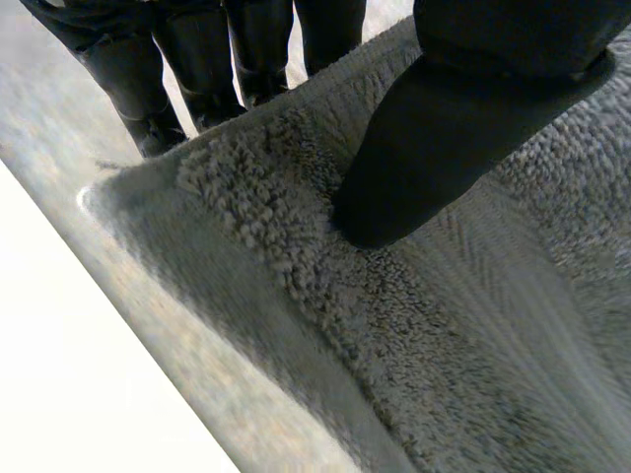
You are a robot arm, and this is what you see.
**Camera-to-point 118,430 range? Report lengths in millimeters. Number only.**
700

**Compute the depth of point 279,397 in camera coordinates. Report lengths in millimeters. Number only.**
714

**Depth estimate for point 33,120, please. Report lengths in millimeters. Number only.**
763

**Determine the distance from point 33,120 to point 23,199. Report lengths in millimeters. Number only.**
161

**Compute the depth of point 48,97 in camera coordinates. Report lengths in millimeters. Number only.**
764

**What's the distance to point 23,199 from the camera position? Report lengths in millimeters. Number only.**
740

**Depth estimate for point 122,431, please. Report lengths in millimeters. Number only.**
700

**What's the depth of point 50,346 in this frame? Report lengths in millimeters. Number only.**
714

